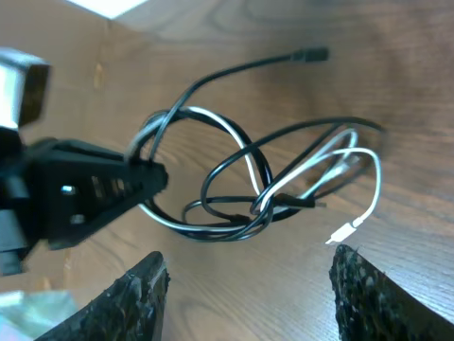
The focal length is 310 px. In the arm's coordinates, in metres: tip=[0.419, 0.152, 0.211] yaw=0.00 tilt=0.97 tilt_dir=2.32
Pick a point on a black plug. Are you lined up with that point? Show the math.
Black plug: at (313, 55)
Going straight down, the gripper lands at: (434, 254)
Offset right in the picture ~ -0.095 m
Offset up in the picture ~ 0.218 m
Picture right, in the arm's axes = (cos(yaw), sin(yaw)) = (cos(0.00), sin(0.00)) = (1.000, 0.000)
Picture up, in the arm's axes = (-sin(yaw), cos(yaw)) = (0.000, 1.000)
Move = offset right * picture right + offset up * picture up = -0.095 * (1.000, 0.000) + 0.218 * (0.000, 1.000) = (-0.095, 0.218) m
Target = tip + move = (0.419, 0.152) + (-0.095, 0.218) = (0.324, 0.370) m
Length of the move = sqrt((-0.095)**2 + 0.218**2) = 0.238 m
Lined up (within 0.02 m)? 0.238 >= 0.02, so no
